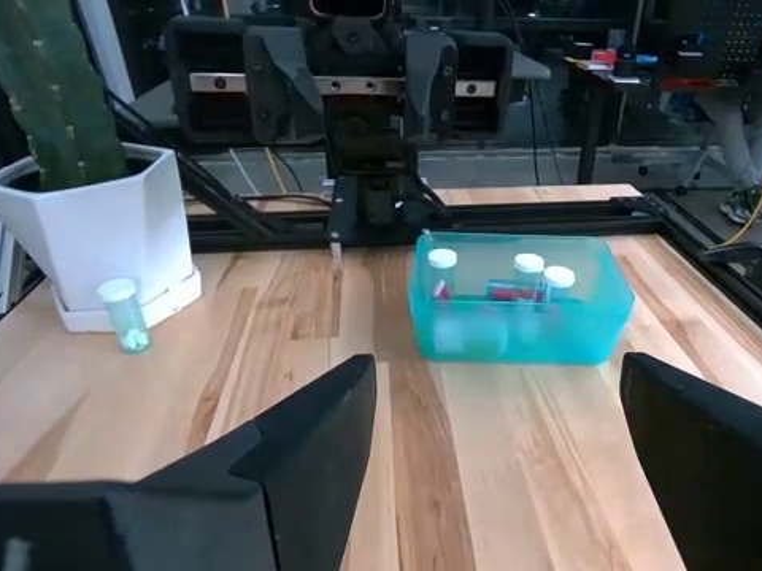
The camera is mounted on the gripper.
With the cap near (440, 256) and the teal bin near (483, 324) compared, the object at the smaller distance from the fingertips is the teal bin.
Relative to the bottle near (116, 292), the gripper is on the right.
